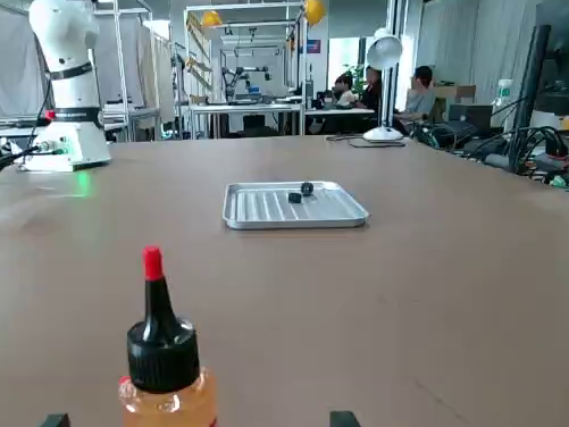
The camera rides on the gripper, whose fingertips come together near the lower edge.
<question>In image terms, is the oil bottle at (165, 417) left of the end effector?</question>
<answer>Yes.</answer>
